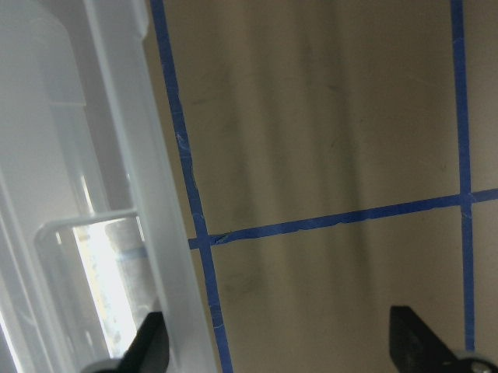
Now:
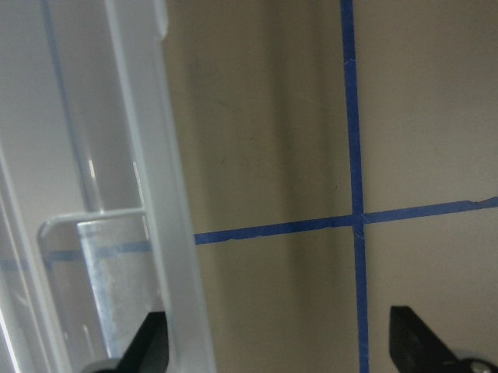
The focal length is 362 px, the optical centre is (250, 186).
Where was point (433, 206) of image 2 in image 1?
out of view
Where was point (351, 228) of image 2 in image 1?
[458, 207]
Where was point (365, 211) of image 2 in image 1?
[473, 190]
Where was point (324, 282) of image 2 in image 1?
[430, 264]
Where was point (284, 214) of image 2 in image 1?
[392, 196]
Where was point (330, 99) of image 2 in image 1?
[439, 78]
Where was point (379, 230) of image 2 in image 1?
[487, 209]
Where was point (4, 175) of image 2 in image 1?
[120, 166]
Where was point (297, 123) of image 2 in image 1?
[406, 103]
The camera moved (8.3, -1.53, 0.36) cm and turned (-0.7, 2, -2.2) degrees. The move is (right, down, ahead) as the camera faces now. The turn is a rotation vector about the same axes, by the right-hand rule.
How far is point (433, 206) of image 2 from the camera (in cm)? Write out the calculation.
In image 1: out of view, so can't triangulate
Depth by eye ≈ 32.5 cm
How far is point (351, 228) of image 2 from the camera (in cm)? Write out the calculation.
In image 1: (458, 207)
Lens distortion: small
With the camera's turn undone = (458, 207) rotated by (0.7, -2, 2.2) degrees = (441, 210)
Parallax in x = 441 - 351 = 90 px
Pixels from centre = 441 - 250 = 191 px
Depth = (focal length * move right - pixels from centre * move ahead) / parallax = (362 * 8.3 - 191 * 0.36) / 90 = (3004.6 - 68.76) / 90 = 2935.84 / 90 = 32.6 cm
